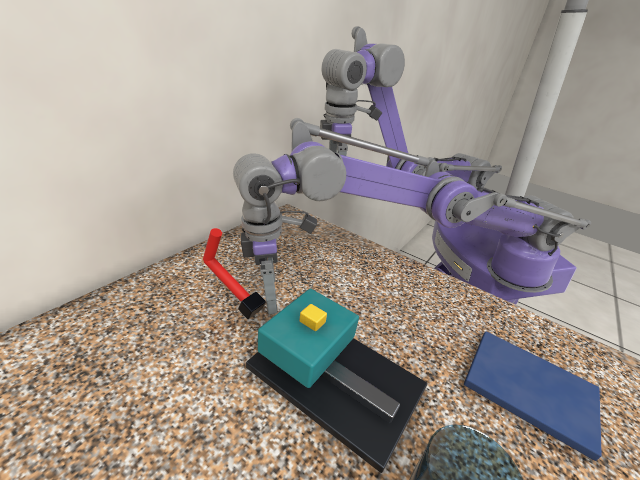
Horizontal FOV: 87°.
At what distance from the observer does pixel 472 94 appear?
8.393 feet

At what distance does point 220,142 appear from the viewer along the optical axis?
798 millimetres

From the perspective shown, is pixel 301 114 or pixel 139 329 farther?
pixel 301 114

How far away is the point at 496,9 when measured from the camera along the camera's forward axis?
220.2 centimetres

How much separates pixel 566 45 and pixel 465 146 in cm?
243.6

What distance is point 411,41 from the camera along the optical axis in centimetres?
139.6

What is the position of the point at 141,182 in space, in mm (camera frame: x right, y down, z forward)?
(-356, -115, 677)

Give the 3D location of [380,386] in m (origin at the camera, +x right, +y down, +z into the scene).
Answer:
(0.099, 0.240, 0.555)

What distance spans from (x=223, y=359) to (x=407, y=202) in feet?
1.518

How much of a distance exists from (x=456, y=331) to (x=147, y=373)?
585mm

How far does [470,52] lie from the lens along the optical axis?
6.918 feet

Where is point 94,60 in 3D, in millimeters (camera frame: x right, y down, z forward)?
(-355, -283, 533)

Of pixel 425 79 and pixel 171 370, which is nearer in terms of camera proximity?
pixel 171 370

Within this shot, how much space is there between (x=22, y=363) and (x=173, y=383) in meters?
0.239

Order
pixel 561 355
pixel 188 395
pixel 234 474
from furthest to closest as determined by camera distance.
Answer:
pixel 561 355 > pixel 188 395 > pixel 234 474

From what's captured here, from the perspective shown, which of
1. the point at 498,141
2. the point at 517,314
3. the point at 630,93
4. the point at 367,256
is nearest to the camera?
the point at 517,314

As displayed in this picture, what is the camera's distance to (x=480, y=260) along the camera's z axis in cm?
102.2

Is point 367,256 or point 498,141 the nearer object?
point 367,256

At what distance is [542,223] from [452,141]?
199.9 centimetres

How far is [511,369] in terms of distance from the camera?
615 millimetres

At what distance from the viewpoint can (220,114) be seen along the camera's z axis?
0.767 metres

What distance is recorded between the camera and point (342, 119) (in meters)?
0.715

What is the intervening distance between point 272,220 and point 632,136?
481.6 centimetres
